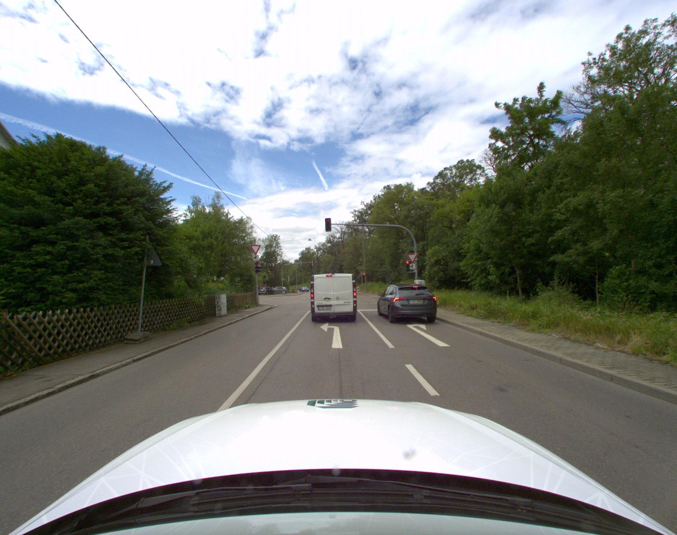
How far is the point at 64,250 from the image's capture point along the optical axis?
22.3 ft

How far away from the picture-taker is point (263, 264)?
2869 inches

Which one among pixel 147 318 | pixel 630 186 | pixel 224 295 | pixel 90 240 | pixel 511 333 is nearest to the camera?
pixel 90 240

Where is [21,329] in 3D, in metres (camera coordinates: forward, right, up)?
(5.47, -5.95, -1.14)

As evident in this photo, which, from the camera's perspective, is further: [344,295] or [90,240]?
[344,295]

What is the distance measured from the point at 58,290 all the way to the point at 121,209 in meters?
2.46

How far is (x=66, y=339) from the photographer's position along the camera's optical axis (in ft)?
22.3

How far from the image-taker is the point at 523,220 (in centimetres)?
1660

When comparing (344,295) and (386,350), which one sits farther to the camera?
(344,295)

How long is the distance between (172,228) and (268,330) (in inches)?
176

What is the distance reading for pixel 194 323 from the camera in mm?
12461

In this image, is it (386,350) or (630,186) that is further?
(630,186)

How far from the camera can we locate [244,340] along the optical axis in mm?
8548

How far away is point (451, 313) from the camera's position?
1312 cm

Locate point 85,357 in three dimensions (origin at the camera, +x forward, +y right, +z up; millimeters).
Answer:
(6478, -5617, -1967)

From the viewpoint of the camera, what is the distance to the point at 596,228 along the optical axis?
40.2 feet

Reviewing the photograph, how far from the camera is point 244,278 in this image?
74.0 feet

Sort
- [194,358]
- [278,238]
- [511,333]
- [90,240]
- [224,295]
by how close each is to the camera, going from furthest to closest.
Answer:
1. [278,238]
2. [224,295]
3. [511,333]
4. [90,240]
5. [194,358]

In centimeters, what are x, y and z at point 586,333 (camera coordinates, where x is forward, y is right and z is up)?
(697, 555, -147)

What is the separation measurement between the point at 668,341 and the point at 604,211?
7165mm

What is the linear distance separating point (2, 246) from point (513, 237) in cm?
1969

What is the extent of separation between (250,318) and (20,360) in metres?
9.40

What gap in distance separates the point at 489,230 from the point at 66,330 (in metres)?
18.1
